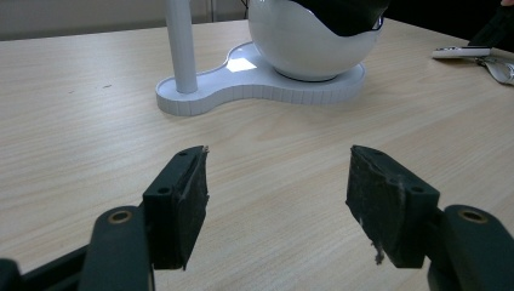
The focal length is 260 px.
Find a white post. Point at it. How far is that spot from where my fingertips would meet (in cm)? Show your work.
Where the fingertips would meet: at (279, 163), depth ~ 11.4 cm
White post: at (177, 35), depth ~ 21.7 cm
Forward = object depth - fingertip depth = 21.7 - 11.4 = 10.3 cm
Right of the fingertips ~ -7.5 cm
Down from the fingertips ~ -9.9 cm
Straight-line distance = sqrt(forward**2 + right**2 + down**2) = sqrt(10.3**2 + (-7.5)**2 + (-9.9)**2) = 16.1 cm
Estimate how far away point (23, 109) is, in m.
0.23
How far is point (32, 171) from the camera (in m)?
0.17
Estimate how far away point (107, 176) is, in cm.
17.6
